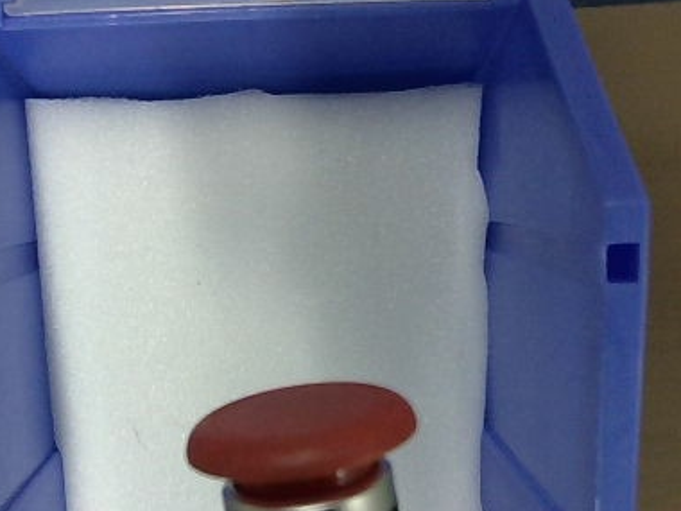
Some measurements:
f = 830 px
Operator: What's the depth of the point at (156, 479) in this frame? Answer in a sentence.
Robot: From the viewpoint of this photo, the point at (156, 479) is 32.3 cm away.
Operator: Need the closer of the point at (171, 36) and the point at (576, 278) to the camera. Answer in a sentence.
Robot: Weighing the point at (171, 36) against the point at (576, 278) for camera distance, the nearer is the point at (576, 278).
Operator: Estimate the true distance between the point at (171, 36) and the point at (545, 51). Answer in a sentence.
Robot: The distance of the point at (171, 36) from the point at (545, 51) is about 12.1 cm.
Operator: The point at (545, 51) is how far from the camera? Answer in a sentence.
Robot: The distance from the camera to the point at (545, 51) is 25.3 cm.
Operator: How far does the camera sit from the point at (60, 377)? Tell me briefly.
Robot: The point at (60, 377) is at a depth of 31.6 cm.
